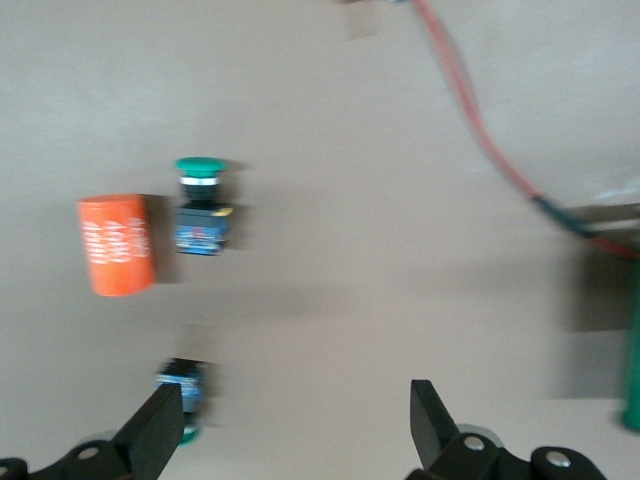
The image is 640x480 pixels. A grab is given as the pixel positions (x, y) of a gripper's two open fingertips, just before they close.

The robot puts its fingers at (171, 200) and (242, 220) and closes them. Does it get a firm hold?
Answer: Yes

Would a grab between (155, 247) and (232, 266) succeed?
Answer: No

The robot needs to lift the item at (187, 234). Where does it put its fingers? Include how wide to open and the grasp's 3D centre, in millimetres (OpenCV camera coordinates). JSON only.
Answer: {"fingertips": [[172, 201], [242, 209]], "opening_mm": 62, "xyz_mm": [-100, -34, 332]}

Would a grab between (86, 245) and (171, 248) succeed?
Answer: Yes

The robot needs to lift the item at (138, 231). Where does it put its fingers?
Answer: [[84, 249], [172, 238]]

